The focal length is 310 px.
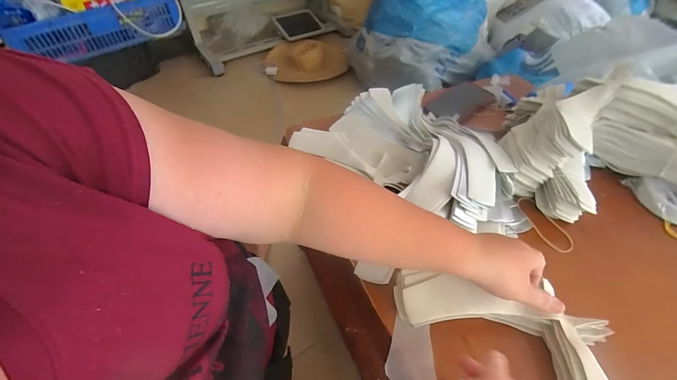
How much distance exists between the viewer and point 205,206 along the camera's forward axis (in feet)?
0.757

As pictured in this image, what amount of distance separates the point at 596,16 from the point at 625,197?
1.162 metres

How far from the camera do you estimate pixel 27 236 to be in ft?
0.490

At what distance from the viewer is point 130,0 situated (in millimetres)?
1165

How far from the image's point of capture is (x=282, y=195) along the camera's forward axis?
27.1cm

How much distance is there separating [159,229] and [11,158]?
8.1 centimetres

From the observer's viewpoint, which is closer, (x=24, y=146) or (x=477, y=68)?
(x=24, y=146)

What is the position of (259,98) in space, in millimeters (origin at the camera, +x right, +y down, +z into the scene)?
(-377, -439, 1469)

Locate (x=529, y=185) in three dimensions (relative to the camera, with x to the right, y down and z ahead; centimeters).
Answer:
(30.2, -0.7, 48.6)

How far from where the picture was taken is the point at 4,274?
139 mm

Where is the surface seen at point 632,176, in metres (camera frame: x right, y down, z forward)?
(0.507, -0.023, 0.533)

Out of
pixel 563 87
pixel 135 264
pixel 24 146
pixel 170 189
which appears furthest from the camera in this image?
pixel 563 87

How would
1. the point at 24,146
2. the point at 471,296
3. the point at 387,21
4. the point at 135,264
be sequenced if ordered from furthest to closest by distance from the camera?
the point at 387,21 → the point at 471,296 → the point at 135,264 → the point at 24,146

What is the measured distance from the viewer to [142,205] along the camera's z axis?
20.0cm

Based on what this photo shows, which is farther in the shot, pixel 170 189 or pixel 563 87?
pixel 563 87

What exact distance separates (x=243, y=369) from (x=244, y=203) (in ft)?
0.465

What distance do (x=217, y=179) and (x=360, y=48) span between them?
1.305m

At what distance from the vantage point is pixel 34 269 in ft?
0.483

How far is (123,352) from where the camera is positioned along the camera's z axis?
0.573 feet

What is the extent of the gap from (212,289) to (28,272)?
0.113 m

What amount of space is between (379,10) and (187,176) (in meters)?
1.205

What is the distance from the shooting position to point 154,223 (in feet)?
0.673

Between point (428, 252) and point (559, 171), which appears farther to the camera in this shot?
point (559, 171)
